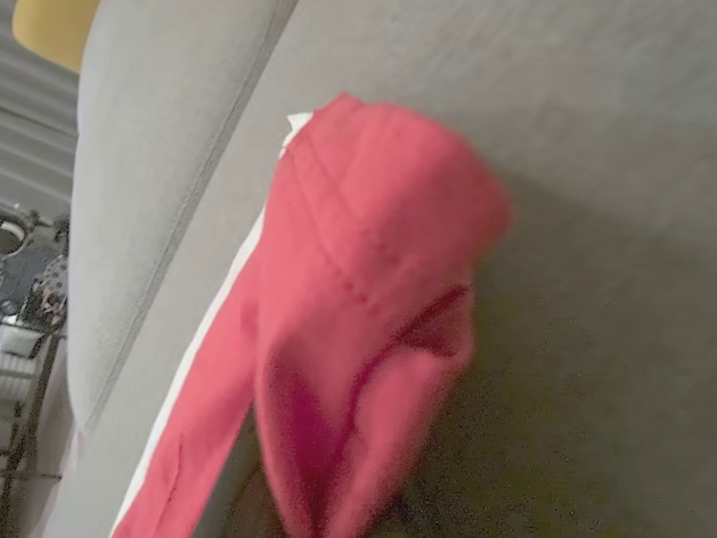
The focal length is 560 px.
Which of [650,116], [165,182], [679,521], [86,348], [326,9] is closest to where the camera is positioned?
[679,521]

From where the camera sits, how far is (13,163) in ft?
10.576

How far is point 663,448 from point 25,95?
12.208ft

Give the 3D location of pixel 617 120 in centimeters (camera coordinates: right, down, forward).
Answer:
(4.7, -2.7, 10.9)

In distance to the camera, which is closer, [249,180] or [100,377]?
[249,180]

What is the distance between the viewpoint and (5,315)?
9.237ft

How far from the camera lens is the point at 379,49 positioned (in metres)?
0.190

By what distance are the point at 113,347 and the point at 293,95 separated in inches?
16.07

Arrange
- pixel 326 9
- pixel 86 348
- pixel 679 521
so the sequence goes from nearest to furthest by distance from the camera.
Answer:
pixel 679 521
pixel 326 9
pixel 86 348

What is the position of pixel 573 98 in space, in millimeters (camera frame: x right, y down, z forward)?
(43, -34, 118)

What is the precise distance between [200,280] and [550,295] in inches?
7.81

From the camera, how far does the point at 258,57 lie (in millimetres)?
480

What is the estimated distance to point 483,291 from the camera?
0.119 m

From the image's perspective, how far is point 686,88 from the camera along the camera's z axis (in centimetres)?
10.0

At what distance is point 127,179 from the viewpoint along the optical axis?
0.591 m

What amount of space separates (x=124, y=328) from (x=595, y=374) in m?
0.526

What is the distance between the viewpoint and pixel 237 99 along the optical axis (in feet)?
1.597

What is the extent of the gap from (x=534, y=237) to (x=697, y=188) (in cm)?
2.9

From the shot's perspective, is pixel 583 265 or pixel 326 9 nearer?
pixel 583 265

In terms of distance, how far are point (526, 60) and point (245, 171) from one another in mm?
160

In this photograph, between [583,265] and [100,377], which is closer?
[583,265]

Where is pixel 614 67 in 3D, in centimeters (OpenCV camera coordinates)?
(4.9, -3.8, 11.3)

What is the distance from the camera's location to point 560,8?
5.08 inches
